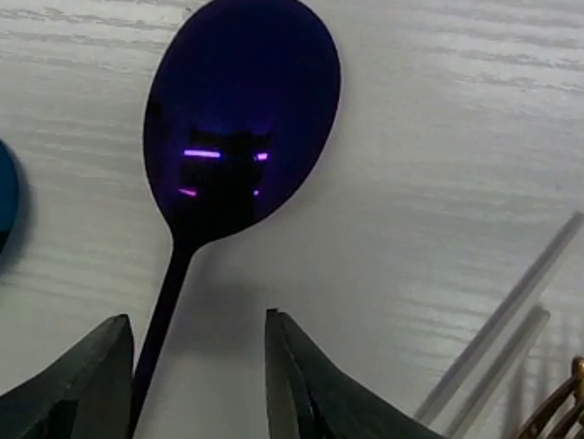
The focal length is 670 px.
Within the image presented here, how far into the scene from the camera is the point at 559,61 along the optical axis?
0.151 metres

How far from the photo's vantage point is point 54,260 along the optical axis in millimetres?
164

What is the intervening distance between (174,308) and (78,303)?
26mm

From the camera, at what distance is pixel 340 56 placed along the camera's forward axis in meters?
0.151

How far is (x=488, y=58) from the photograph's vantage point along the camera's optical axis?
0.495 ft

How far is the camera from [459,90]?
0.153 metres

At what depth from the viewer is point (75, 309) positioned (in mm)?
168

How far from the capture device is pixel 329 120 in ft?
0.491

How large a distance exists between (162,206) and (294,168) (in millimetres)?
30

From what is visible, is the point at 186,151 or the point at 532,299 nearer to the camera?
the point at 186,151

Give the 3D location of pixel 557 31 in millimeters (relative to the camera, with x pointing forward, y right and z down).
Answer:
(149, 56, -40)

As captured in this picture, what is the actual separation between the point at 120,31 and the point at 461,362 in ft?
0.374

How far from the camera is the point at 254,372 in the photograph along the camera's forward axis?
171 mm

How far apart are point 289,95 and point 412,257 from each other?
50 mm

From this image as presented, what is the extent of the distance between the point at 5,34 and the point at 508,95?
0.377ft

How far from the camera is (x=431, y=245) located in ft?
0.531

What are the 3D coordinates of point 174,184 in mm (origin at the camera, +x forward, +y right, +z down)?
(145, -26, -8)

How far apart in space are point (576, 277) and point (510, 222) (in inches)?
0.83

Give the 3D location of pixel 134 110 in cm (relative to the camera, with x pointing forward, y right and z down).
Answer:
(15.5, -3.7, -2.6)
